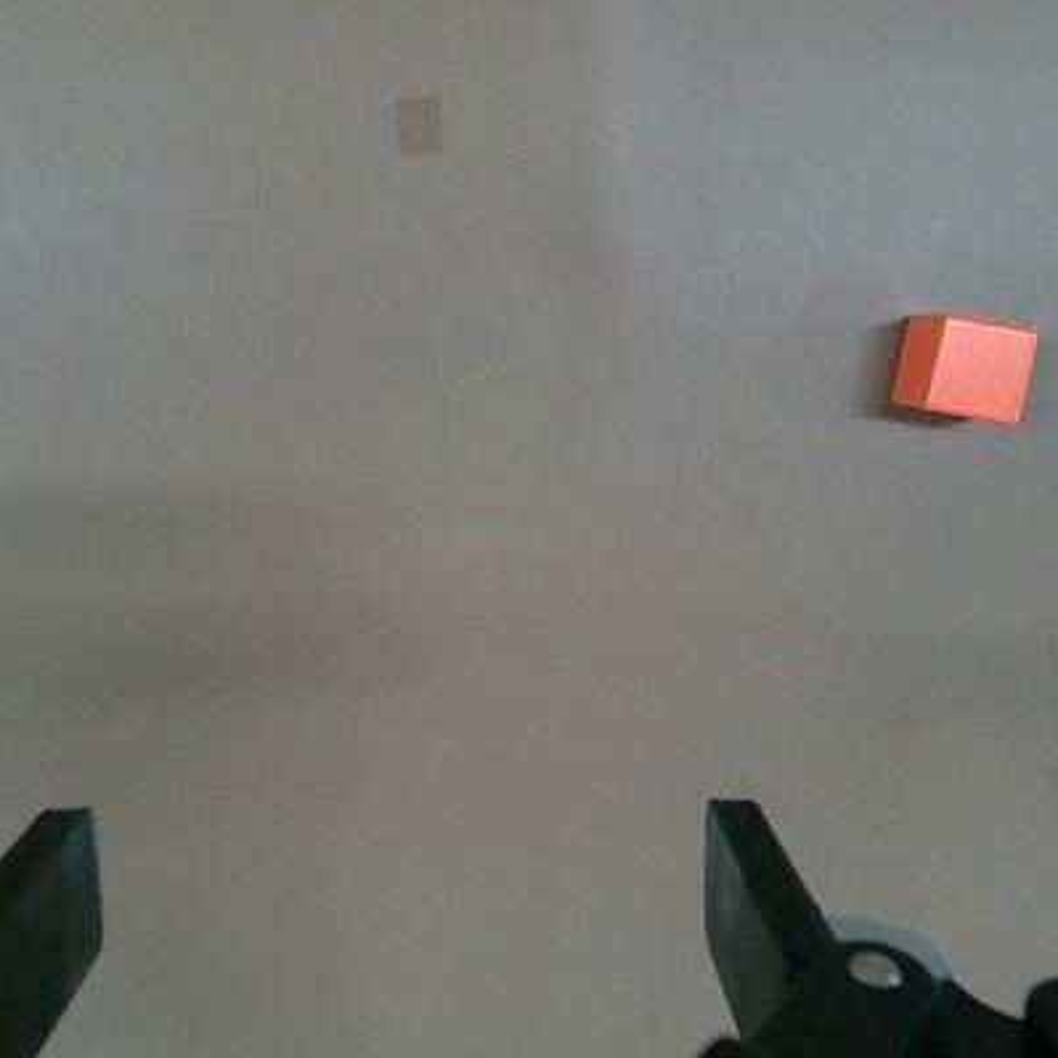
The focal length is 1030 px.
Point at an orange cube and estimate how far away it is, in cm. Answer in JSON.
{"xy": [963, 367], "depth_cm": 51.1}
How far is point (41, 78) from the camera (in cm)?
55.2
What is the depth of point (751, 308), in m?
0.557
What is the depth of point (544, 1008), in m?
0.602
